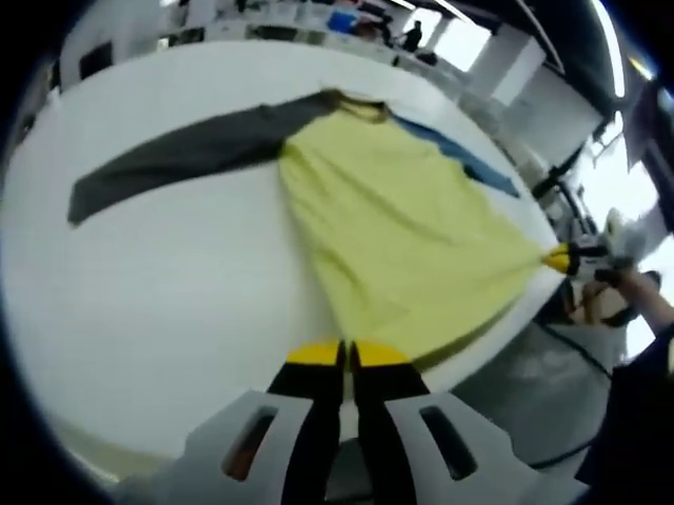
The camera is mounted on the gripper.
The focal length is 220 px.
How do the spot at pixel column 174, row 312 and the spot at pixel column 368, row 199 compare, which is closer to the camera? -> From the camera's viewpoint, the closer of the spot at pixel column 174, row 312 and the spot at pixel column 368, row 199 is the spot at pixel column 174, row 312.
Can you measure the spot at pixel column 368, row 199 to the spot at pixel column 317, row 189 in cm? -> Straight-line distance, the spot at pixel column 368, row 199 to the spot at pixel column 317, row 189: 5.7 cm.
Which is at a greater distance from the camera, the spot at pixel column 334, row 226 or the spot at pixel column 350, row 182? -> As for the spot at pixel column 334, row 226 and the spot at pixel column 350, row 182, the farther away is the spot at pixel column 350, row 182.
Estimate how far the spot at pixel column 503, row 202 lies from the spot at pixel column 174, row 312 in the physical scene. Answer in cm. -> The estimated distance from the spot at pixel column 503, row 202 to the spot at pixel column 174, row 312 is 60.1 cm.
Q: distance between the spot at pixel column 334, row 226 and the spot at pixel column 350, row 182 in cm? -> The 3D distance between the spot at pixel column 334, row 226 and the spot at pixel column 350, row 182 comes to 7.2 cm.
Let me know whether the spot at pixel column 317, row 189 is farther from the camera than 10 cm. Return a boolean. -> true
